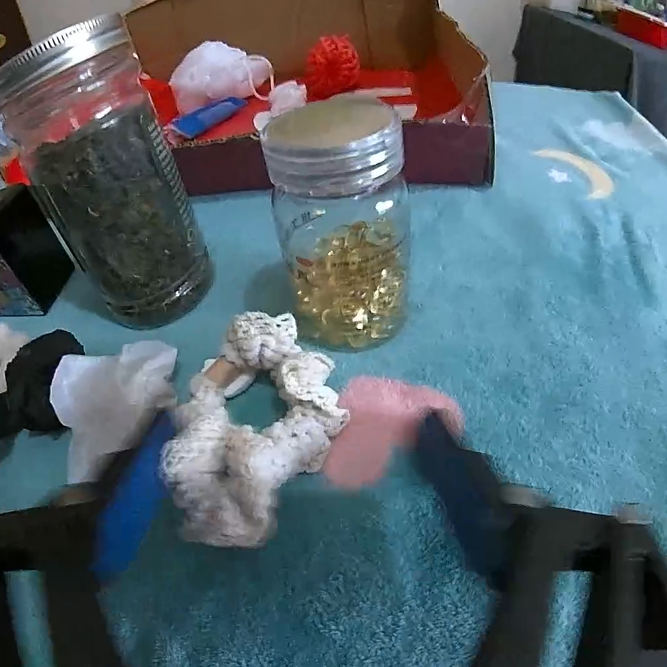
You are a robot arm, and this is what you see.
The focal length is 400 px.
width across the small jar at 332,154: 1.6 in
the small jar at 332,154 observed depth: 3.7 in
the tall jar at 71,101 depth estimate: 4.0 in
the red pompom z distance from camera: 12.0 in
